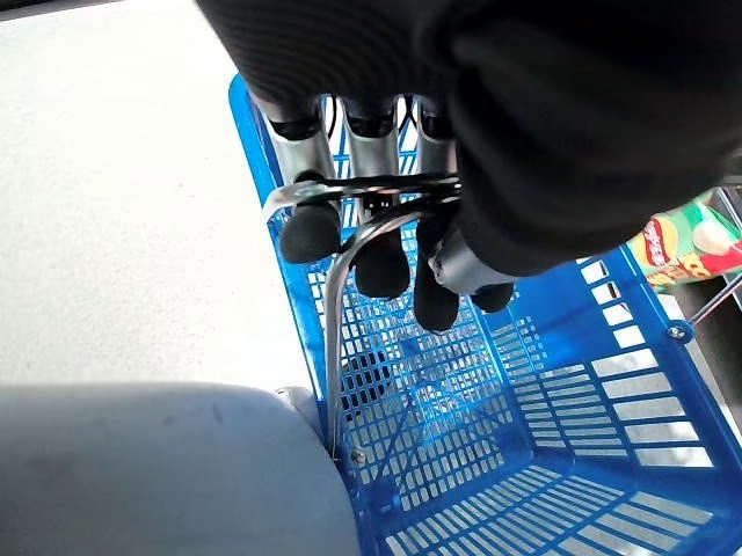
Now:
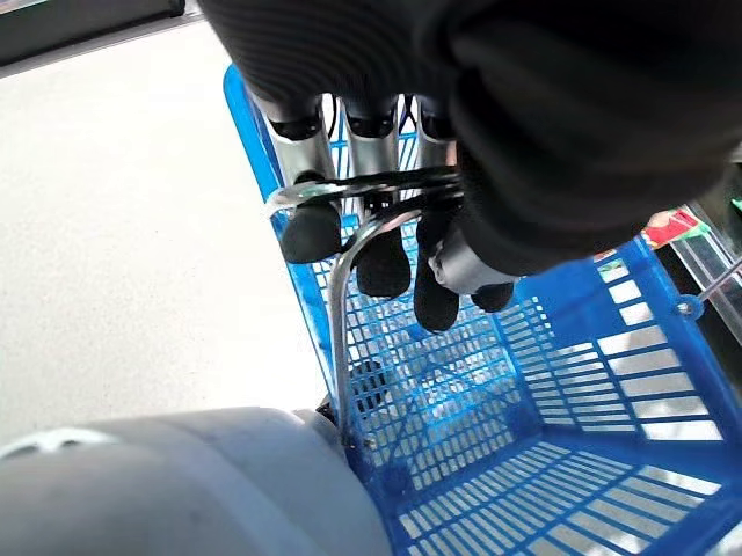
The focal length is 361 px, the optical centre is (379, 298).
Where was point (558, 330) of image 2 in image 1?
[549, 348]
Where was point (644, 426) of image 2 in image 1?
[636, 452]
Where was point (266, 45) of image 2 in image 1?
on the gripper
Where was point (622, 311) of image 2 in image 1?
[615, 333]
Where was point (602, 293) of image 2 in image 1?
[595, 313]
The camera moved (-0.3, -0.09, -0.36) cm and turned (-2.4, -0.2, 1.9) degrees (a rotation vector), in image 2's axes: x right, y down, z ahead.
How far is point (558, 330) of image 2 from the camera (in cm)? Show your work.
Same point in image 1: (549, 348)
Lens distortion: small
Without the rotation = (549, 348) rotated by (2.4, 0.2, -1.9) degrees = (551, 327)
Parallax in x = 551 - 558 = -7 px, too small to triangulate
Depth ≈ 39.6 cm
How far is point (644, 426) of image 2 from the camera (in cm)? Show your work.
Same point in image 1: (636, 452)
Lens distortion: small
Without the rotation = (636, 452) rotated by (2.4, 0.2, -1.9) degrees = (638, 426)
Parallax in x = 638 - 644 = -6 px, too small to triangulate
Depth ≈ 32.3 cm
